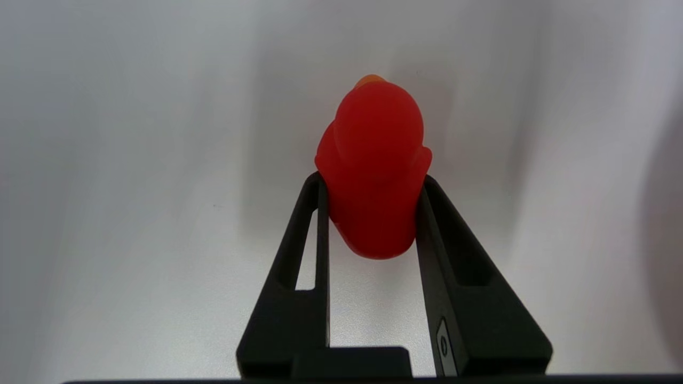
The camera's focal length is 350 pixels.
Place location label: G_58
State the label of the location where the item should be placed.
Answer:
G_58
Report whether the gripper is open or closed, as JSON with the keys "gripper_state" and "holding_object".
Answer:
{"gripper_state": "closed", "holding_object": true}
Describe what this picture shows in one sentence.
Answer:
A black two-fingered gripper holds a small, rounded red object with a bit of orange at its far end above a pale, plain surface.
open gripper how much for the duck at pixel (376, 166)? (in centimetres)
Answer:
The real-world width of the duck at pixel (376, 166) is close to 3.5 cm.
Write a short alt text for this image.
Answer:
Small red toy-like object held between black gripper fingers over a light surface.
